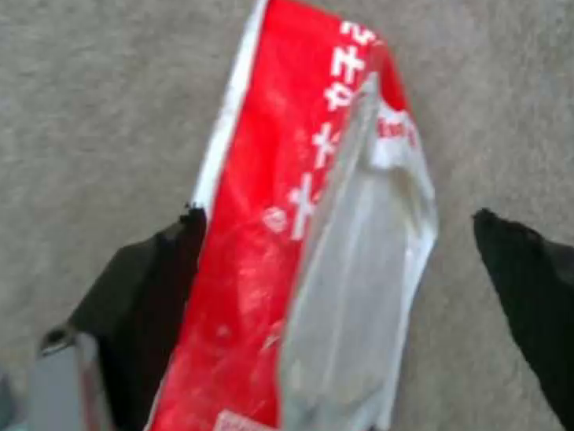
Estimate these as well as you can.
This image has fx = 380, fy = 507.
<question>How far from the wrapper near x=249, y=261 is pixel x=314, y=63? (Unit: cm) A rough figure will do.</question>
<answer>About 7 cm</answer>
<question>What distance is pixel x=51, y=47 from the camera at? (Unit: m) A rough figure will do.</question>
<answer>About 0.19 m</answer>
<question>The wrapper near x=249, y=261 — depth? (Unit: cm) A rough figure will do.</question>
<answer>About 16 cm</answer>
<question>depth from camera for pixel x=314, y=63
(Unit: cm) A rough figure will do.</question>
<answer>About 17 cm</answer>
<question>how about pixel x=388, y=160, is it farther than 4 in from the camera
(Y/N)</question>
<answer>Y</answer>
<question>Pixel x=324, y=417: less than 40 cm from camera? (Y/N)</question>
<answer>Y</answer>
